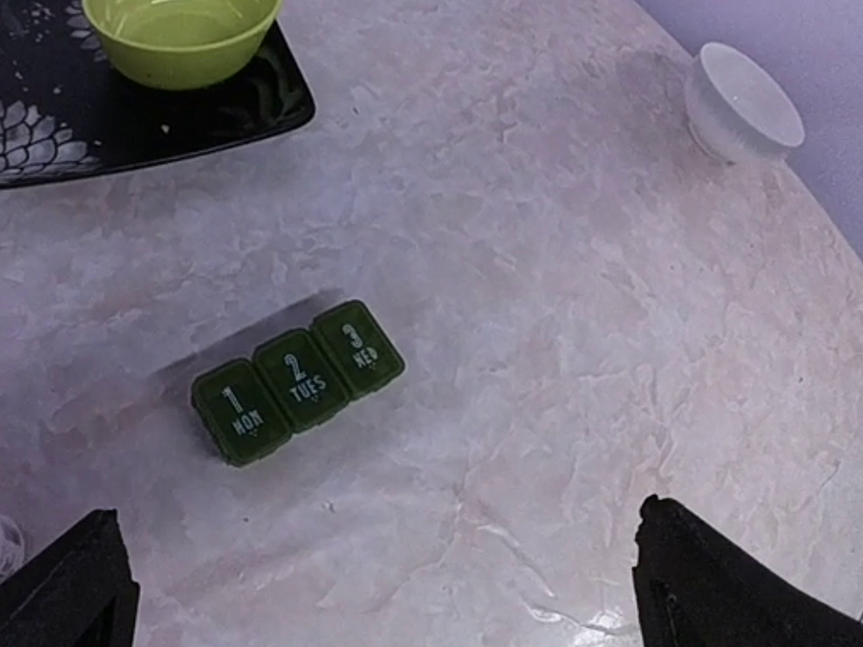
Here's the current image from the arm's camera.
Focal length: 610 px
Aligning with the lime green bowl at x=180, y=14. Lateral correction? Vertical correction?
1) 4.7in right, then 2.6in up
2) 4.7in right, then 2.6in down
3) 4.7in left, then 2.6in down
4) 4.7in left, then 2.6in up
4) 4.7in left, then 2.6in up
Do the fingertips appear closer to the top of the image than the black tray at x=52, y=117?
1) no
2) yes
1) no
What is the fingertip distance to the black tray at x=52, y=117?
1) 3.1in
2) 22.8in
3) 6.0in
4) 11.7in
4) 11.7in
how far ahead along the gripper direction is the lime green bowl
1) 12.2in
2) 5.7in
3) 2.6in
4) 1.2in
1) 12.2in
